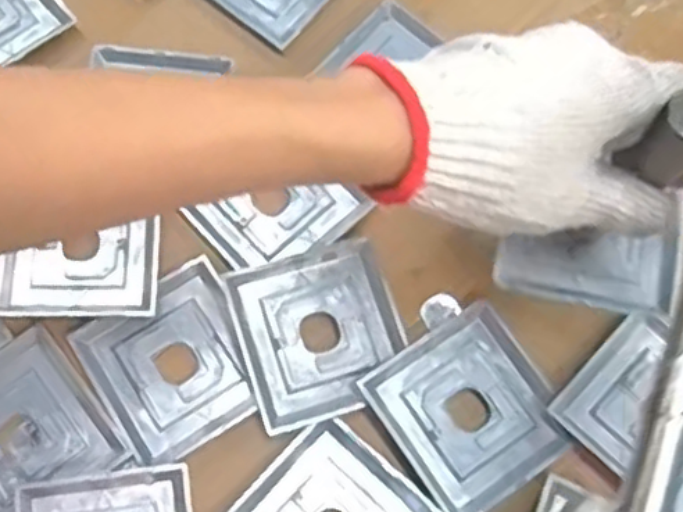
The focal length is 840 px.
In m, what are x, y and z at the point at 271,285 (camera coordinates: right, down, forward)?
(-0.039, 0.016, 0.464)

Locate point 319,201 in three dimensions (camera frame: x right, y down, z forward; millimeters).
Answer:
(-14, -32, 495)

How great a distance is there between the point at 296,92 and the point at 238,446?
0.21 m

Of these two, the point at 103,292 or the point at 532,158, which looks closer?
the point at 532,158

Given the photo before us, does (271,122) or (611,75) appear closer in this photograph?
(271,122)

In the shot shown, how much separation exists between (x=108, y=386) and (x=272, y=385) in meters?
0.09

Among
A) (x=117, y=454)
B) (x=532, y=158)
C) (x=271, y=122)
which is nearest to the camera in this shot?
(x=271, y=122)

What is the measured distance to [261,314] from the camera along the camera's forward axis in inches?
18.05

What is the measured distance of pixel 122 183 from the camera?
298 millimetres

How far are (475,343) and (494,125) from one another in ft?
0.55

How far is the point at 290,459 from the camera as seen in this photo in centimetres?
44.7

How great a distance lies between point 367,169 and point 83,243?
20.2cm

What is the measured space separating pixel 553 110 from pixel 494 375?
17.8cm

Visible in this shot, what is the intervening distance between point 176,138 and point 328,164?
0.06m

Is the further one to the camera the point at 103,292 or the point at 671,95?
the point at 103,292

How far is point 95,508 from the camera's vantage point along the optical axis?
1.392ft

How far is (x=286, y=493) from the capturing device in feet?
1.45

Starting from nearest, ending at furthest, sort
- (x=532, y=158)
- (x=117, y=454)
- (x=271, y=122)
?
(x=271, y=122) → (x=532, y=158) → (x=117, y=454)

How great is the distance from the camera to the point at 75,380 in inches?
17.79

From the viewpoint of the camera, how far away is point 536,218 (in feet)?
1.19

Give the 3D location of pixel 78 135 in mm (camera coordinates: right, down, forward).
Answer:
(-92, -42, 283)

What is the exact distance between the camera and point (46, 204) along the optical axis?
0.947 ft

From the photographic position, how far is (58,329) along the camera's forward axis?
17.85 inches
